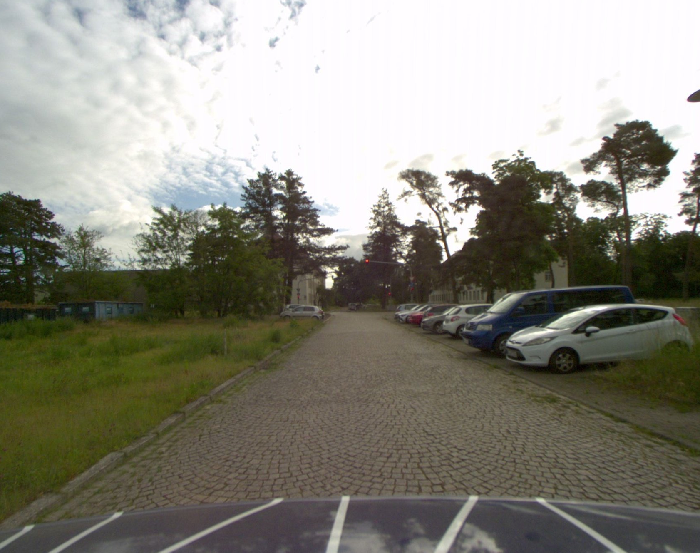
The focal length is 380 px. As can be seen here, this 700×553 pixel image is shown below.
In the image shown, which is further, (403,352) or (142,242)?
(142,242)

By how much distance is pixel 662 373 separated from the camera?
6.43 meters

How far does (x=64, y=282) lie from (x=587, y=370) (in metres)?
65.9

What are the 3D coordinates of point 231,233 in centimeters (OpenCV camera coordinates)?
(-1058, -376, 3415)

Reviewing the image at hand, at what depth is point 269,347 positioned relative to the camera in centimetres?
1304

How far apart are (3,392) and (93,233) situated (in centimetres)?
6214

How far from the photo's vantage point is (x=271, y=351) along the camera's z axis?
12385 millimetres

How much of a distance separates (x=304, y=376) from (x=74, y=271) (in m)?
58.4

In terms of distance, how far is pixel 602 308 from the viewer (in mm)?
8860

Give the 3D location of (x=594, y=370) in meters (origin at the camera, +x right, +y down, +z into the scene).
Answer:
(5.62, 2.19, 8.63)

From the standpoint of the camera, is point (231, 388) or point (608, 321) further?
point (608, 321)

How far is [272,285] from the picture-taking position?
32.2 m

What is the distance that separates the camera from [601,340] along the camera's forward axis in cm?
815

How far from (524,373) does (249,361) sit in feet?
23.1

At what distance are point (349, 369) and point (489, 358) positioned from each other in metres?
4.45

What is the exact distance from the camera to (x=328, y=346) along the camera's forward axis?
14.8 m

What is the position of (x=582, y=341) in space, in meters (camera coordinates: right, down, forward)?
(5.03, 1.43, 8.17)

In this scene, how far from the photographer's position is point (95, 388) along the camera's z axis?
23.3 feet

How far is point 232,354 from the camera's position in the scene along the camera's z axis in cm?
1076

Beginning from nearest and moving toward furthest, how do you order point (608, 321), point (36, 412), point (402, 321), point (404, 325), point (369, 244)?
point (36, 412) → point (608, 321) → point (404, 325) → point (402, 321) → point (369, 244)

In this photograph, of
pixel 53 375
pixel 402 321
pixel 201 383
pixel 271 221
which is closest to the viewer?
pixel 201 383

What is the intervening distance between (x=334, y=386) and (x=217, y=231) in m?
26.2

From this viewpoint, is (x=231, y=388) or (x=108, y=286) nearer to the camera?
(x=231, y=388)
